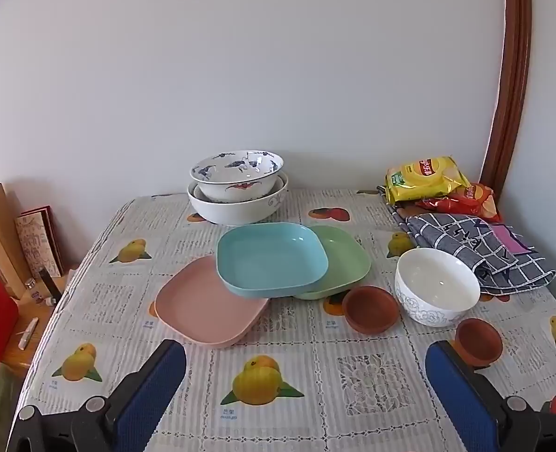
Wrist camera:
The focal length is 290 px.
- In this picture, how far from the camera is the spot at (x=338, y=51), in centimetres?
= 53.8
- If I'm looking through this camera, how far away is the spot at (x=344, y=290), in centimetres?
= 37.6
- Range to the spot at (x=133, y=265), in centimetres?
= 45.0
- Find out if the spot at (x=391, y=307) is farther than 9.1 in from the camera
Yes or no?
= Yes.
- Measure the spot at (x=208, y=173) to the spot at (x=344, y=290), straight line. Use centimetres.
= 37.4
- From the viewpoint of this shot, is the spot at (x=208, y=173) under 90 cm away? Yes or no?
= Yes.
